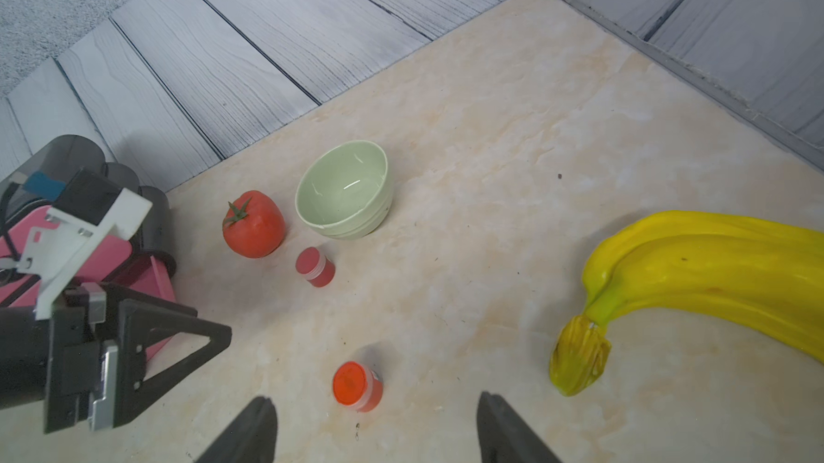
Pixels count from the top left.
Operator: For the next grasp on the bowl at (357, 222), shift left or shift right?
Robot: It's left for the bowl.
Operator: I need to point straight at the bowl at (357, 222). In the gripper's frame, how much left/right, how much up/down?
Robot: Go 2.3 cm to the left and 5.3 cm down.
